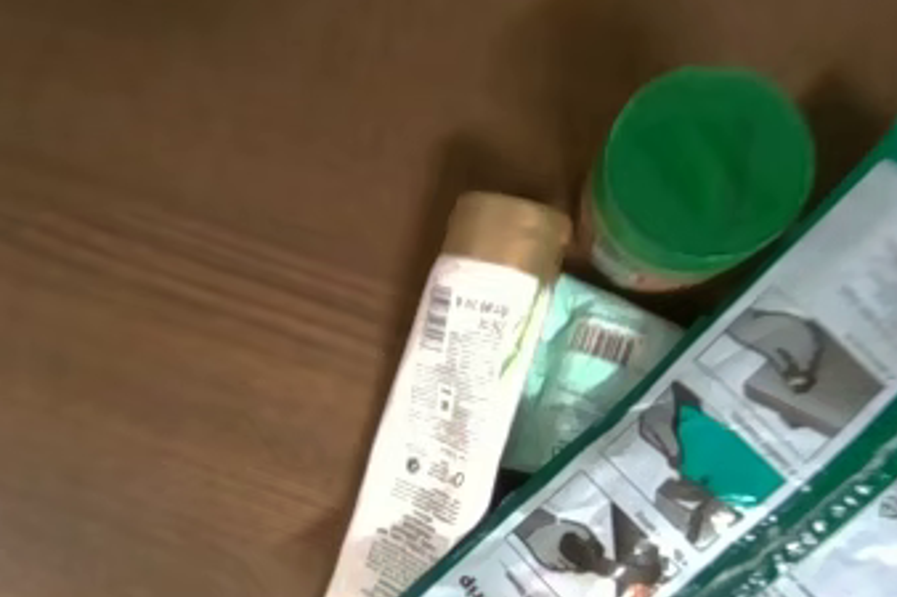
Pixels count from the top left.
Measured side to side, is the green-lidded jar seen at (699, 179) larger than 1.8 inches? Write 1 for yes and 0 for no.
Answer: 1
